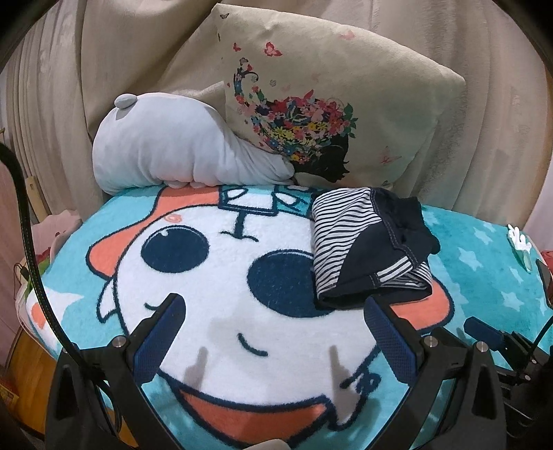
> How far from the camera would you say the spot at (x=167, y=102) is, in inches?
Roughly 11.1 inches.
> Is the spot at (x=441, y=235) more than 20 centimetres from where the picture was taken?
Yes.
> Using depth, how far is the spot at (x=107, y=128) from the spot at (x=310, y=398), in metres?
Roughly 0.515 metres.
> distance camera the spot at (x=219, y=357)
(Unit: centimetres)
Roughly 15.6 centimetres.
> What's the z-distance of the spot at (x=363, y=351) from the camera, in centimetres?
Roughly 15.7 centimetres.
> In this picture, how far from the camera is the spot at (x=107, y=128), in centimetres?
Roughly 28.3 centimetres.
